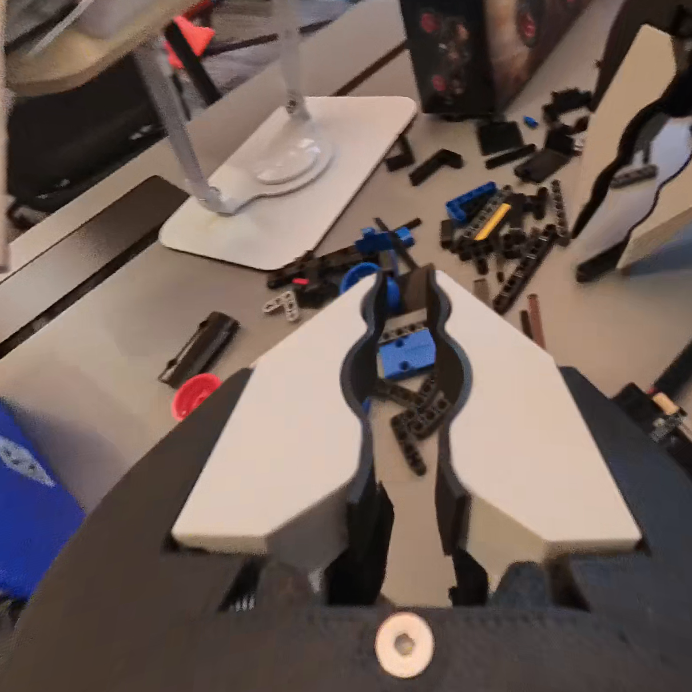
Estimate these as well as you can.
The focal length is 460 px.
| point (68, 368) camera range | 37 cm |
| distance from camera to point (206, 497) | 7 cm |
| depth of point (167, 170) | 50 cm |
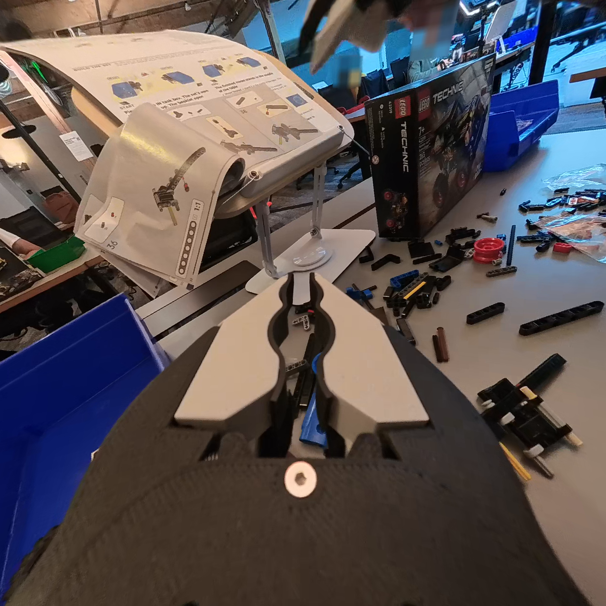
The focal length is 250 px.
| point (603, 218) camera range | 30 cm |
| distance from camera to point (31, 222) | 276 cm |
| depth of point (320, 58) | 26 cm |
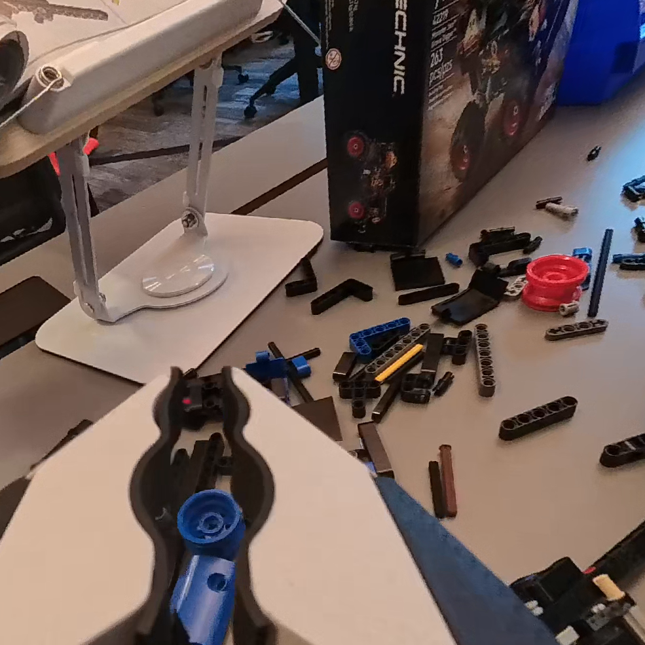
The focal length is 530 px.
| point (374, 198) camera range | 42 cm |
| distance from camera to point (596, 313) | 35 cm |
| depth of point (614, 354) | 33 cm |
